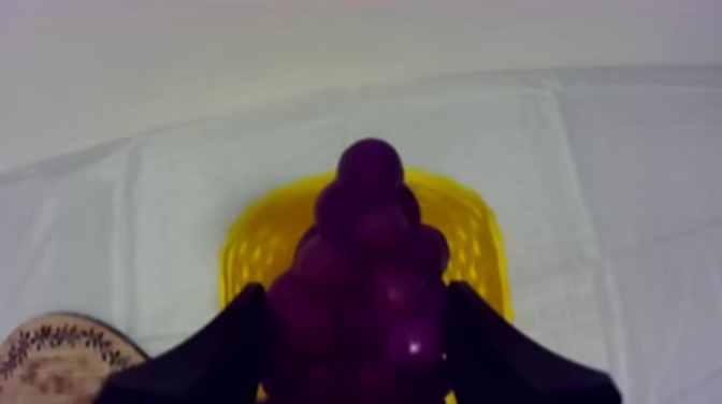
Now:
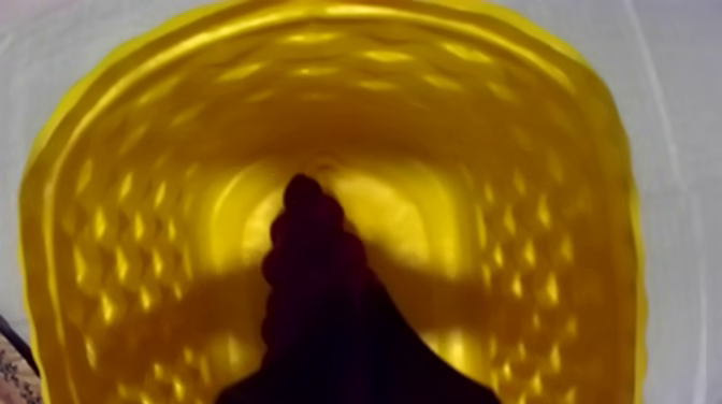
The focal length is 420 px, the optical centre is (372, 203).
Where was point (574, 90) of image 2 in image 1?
[481, 213]
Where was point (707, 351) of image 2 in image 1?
[625, 372]
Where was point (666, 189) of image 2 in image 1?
[582, 259]
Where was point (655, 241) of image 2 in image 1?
[573, 293]
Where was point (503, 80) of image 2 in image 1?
[451, 207]
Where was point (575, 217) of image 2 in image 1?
[485, 274]
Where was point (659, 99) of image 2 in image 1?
[579, 198]
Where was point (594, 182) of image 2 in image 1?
[491, 256]
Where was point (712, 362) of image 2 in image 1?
[631, 380]
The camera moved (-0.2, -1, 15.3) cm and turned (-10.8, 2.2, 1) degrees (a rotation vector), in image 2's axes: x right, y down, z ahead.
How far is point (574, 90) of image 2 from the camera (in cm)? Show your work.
Same point in image 1: (481, 213)
Lens distortion: too large to triangulate
Estimated depth ≈ 11.5 cm
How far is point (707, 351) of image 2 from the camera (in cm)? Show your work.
Same point in image 1: (625, 372)
Lens distortion: too large to triangulate
Estimated depth ≈ 21.3 cm
